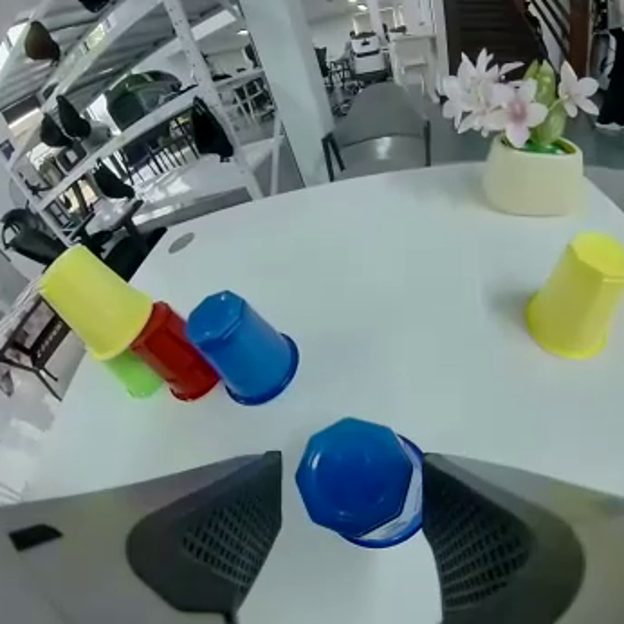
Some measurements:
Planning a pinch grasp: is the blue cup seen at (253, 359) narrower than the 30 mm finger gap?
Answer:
No
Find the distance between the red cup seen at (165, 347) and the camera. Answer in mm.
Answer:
190 mm
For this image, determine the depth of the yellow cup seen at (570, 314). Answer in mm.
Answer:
160 mm
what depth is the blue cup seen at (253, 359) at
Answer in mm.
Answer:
191 mm
